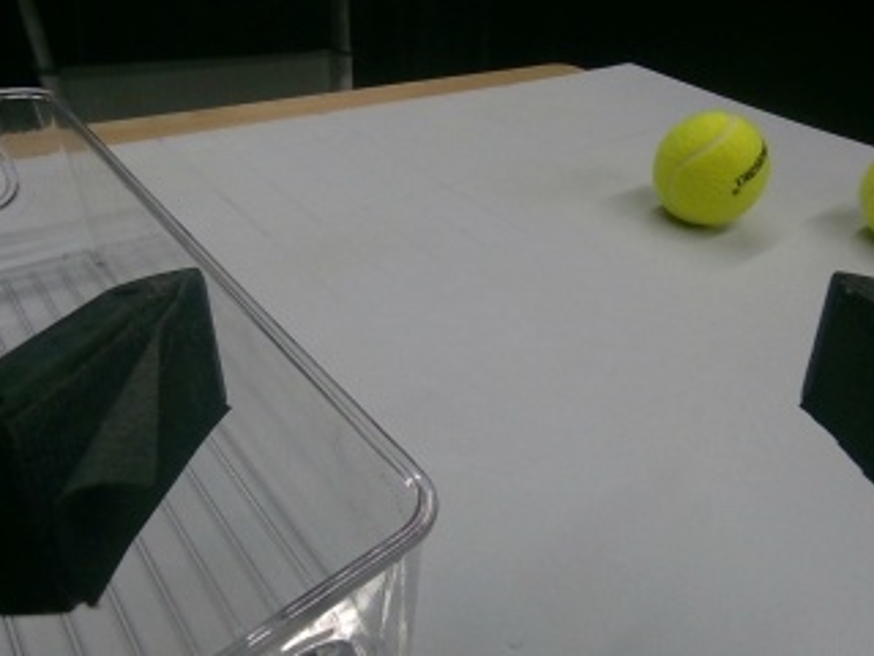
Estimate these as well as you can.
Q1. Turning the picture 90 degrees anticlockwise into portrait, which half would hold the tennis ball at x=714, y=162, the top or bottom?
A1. Top.

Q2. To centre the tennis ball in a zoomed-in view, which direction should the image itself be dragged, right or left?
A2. Left.

